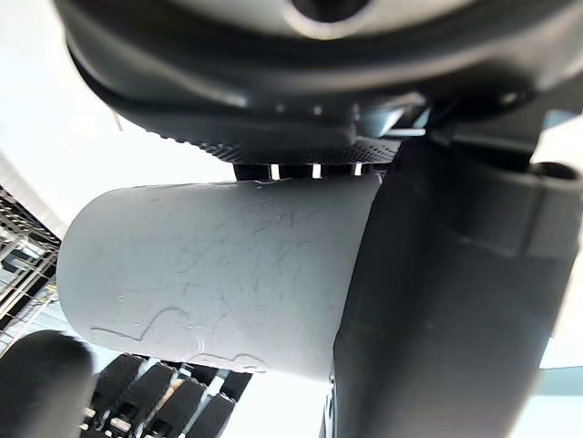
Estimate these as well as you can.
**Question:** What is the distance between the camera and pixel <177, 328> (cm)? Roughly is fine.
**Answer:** 8 centimeters

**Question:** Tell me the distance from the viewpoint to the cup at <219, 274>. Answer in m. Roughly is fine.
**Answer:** 0.08 meters

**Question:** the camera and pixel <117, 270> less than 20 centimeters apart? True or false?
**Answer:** true

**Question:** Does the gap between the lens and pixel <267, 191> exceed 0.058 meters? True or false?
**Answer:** true

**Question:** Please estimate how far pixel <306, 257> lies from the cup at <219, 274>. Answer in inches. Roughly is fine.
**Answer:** 1 inch

